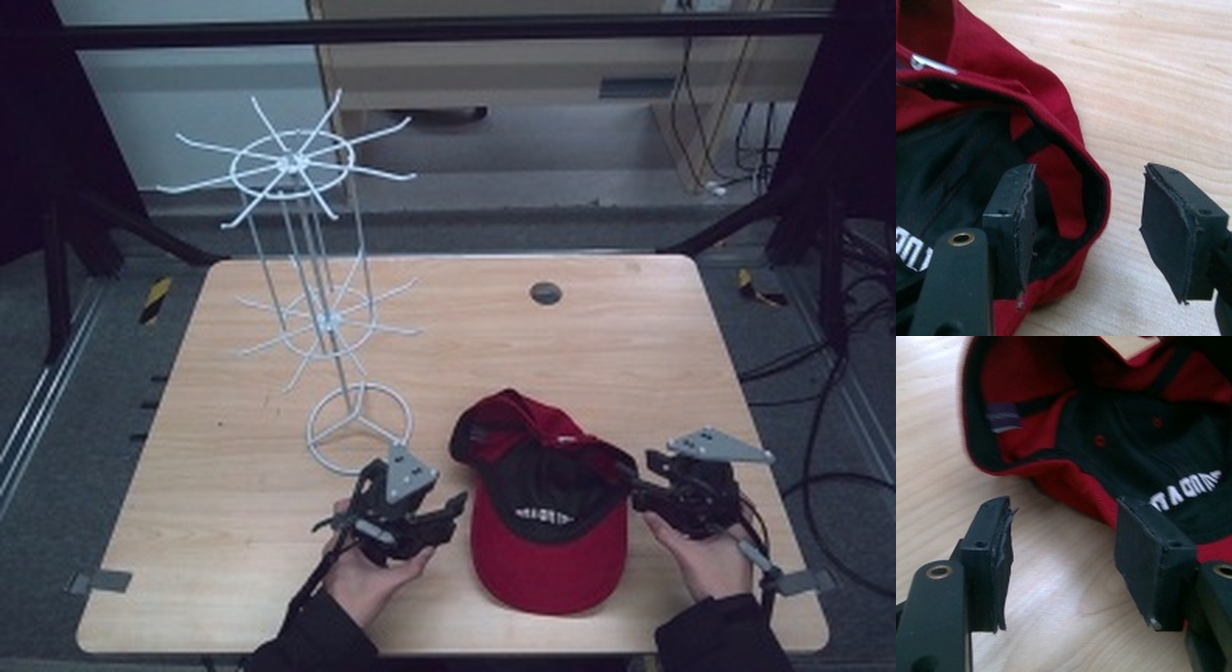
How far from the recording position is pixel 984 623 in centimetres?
7.8

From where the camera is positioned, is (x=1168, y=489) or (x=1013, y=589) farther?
(x=1168, y=489)

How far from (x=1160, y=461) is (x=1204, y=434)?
0.158ft

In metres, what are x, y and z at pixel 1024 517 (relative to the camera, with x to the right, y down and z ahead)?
(-0.025, 0.008, 0.184)

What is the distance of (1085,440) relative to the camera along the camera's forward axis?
0.713ft

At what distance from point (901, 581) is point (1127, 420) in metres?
0.18

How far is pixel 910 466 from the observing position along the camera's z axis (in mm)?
195

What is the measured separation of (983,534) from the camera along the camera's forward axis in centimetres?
8.0

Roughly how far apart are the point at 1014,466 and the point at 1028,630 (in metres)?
0.08

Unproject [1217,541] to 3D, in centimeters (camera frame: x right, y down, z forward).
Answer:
(8.9, 2.2, 18.8)

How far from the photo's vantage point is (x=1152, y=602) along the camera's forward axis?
81 millimetres

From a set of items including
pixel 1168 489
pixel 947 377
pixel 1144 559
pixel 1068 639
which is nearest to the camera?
pixel 1144 559

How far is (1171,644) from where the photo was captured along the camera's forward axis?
15.4 cm

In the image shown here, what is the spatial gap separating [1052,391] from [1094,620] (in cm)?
15.7

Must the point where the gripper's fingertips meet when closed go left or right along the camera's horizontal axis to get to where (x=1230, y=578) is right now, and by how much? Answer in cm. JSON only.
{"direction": "right", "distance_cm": 3.8}

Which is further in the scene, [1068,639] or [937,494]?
[937,494]

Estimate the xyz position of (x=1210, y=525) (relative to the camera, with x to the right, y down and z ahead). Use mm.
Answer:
(87, 13, 192)

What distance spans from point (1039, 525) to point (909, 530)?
7.7 centimetres

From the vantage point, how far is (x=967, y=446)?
0.515 ft

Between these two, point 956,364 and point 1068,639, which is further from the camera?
point 956,364

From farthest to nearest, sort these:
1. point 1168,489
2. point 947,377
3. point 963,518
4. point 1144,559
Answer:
point 947,377
point 1168,489
point 963,518
point 1144,559

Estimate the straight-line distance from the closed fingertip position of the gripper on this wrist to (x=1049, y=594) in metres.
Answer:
0.06

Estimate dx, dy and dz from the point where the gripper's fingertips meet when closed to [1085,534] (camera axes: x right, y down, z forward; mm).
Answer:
(15, 10, 69)

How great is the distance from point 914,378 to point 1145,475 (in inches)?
8.08

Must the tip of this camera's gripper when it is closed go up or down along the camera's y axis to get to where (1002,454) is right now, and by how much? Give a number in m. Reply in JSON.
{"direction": "up", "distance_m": 0.038}

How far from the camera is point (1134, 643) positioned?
0.15 metres

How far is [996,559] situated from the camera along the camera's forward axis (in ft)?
0.26
